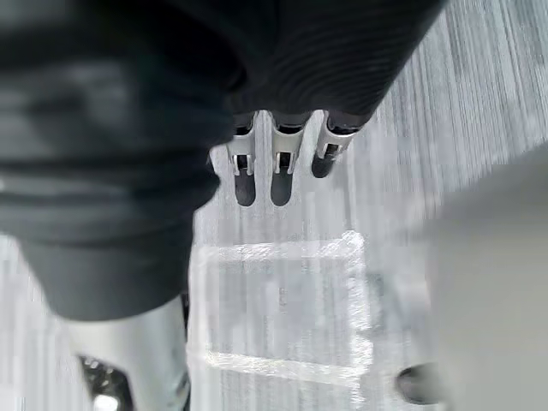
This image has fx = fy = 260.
How far would I have to move to get from the point at (49, 316) to the point at (416, 216) in a straight line? Report lengths in centimeters. Round it. -> 117
Could you estimate how far the point at (510, 128) is from the camera? Report lengths in centimeters. Round it. -> 44
What's the length of the vector from the point at (510, 128) to the point at (245, 181)? Report lengths in centimeters. Round it. -> 54
What's the camera's distance to the point at (262, 329)? Report lengths in centimeters. Round it. -> 58
Quick sanity check: the point at (416, 216) more than 30 cm out from the camera? -> yes
Distance from camera: which is greater, the point at (49, 316) or the point at (177, 348)? -> point at (49, 316)
Depth-wise, which is further back, the point at (245, 181) or the point at (527, 18)? -> point at (527, 18)
